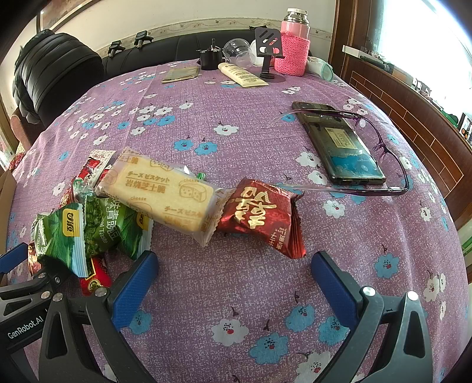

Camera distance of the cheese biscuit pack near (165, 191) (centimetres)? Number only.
10.8
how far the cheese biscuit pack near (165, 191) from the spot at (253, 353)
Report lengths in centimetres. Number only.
11.3
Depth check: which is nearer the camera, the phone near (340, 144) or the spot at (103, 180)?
spot at (103, 180)
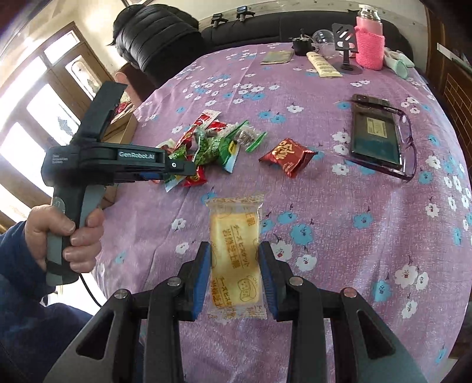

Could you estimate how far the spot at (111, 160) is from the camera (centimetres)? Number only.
12.1
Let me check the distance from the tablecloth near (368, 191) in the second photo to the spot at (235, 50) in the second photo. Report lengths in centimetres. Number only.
72.3
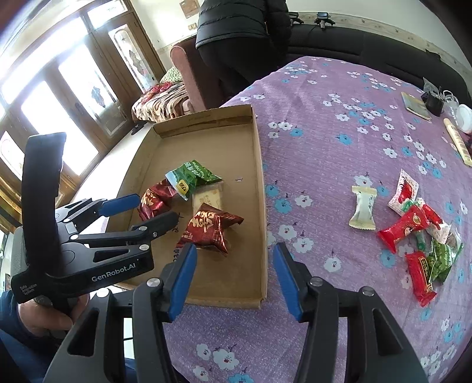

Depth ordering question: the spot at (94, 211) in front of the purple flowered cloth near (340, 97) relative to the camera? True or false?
true
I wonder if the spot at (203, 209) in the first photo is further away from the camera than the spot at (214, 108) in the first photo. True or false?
false
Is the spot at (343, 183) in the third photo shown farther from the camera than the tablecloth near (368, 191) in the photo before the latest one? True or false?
true
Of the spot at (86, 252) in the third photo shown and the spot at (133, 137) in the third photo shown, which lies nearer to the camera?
spot at (86, 252) in the third photo shown
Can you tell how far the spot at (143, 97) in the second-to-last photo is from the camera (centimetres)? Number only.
122.1
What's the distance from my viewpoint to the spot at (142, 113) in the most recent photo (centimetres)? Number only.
200.3
